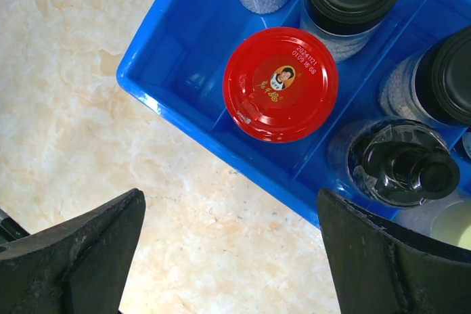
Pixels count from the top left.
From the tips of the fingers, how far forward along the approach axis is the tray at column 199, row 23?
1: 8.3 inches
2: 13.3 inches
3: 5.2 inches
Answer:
1
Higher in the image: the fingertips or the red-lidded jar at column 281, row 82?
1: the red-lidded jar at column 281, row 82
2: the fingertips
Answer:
1
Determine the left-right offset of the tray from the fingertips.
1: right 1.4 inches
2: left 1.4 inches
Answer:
2
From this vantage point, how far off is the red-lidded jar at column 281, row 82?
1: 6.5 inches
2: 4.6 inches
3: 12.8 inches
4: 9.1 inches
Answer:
1
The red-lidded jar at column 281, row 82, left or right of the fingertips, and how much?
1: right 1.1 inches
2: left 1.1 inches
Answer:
1
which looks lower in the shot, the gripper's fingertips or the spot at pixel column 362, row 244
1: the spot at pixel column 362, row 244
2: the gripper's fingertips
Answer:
1
